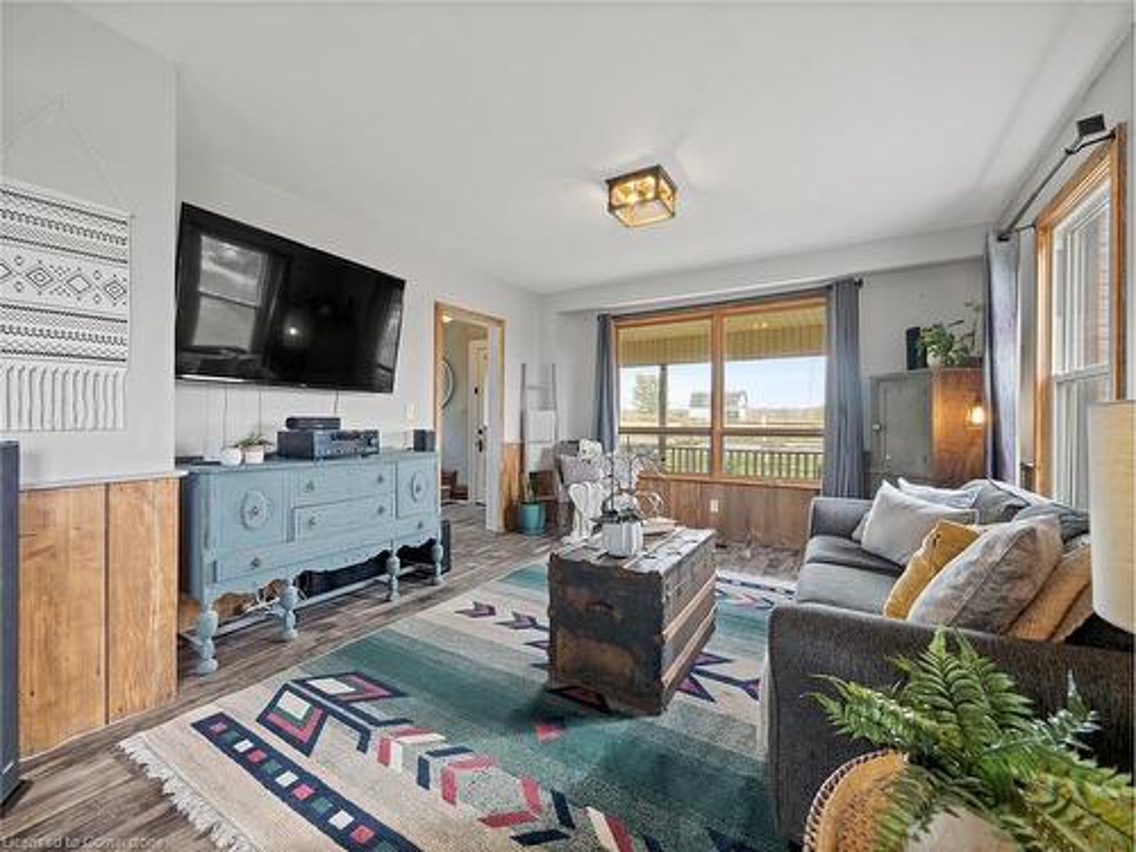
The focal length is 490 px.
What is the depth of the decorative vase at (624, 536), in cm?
201.4
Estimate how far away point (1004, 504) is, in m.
2.05
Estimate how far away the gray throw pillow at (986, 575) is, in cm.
118.3
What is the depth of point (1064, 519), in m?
1.45
